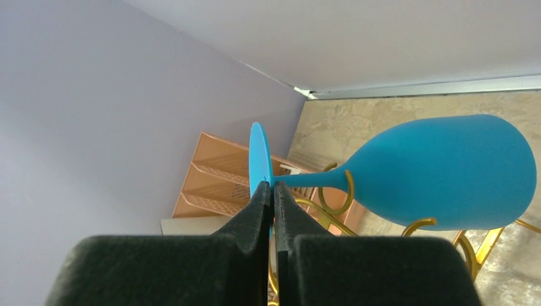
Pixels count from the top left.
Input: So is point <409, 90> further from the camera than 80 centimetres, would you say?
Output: No
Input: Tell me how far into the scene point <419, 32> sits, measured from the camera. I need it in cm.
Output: Roughly 37.9 centimetres.
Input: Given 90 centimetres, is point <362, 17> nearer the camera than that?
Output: Yes
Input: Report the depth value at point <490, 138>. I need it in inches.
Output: Point <490, 138> sits about 6.4 inches away.
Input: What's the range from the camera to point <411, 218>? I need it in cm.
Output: Its depth is about 16.2 centimetres.
